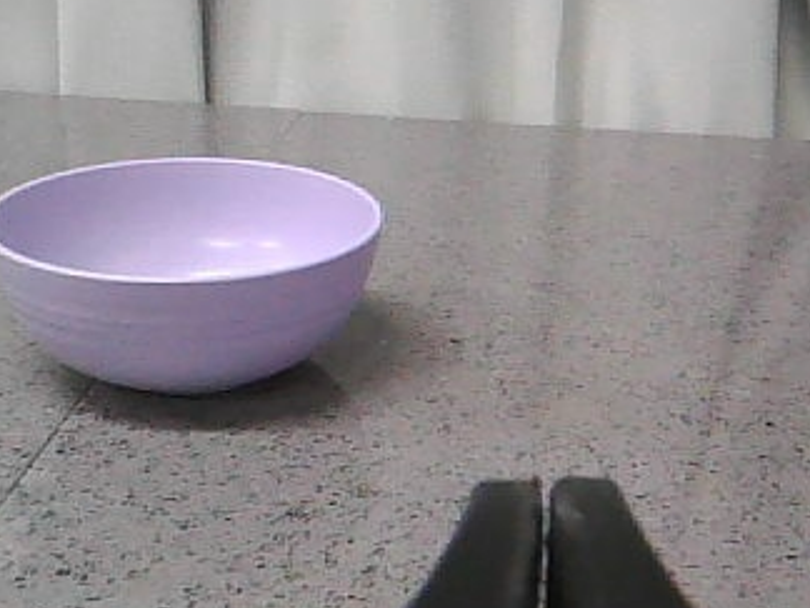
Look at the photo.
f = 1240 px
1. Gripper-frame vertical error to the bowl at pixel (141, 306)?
down 3.1 in
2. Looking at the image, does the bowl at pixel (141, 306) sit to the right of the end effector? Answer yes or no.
no
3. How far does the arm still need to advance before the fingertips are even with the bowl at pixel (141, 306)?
9.7 in
